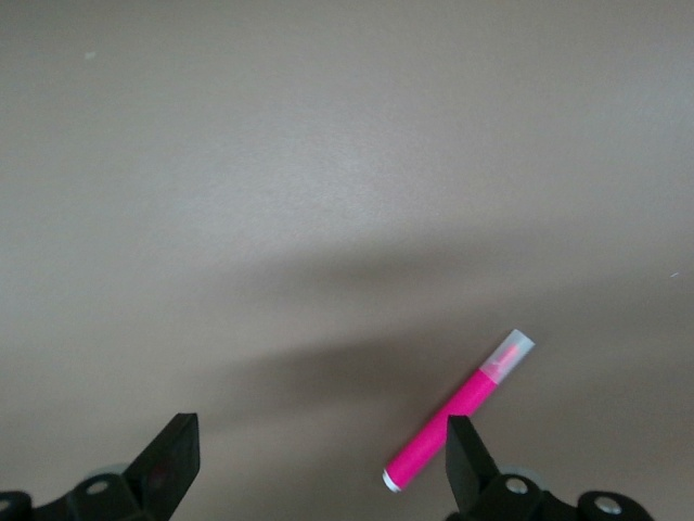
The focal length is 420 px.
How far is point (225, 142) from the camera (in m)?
0.25
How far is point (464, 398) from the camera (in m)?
0.27
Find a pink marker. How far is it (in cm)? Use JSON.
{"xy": [406, 466], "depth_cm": 26.9}
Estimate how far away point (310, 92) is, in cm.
25.2
